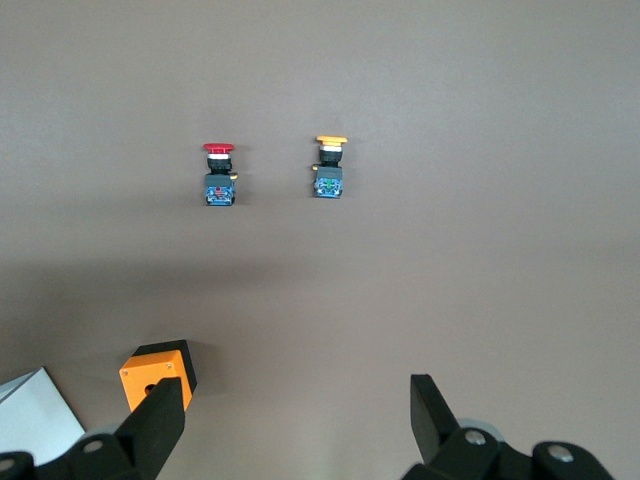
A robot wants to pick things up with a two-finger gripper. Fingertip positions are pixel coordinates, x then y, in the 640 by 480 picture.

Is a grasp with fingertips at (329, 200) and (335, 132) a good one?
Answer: Yes

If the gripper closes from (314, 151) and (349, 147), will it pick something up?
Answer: Yes

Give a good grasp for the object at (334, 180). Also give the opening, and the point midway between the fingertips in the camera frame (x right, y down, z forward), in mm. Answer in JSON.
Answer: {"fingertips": [[305, 164], [349, 168]], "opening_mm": 58, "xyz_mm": [7, -98, 508]}

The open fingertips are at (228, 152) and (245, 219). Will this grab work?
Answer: No

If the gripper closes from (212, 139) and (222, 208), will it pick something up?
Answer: Yes

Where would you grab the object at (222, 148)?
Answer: [[200, 174], [246, 175]]

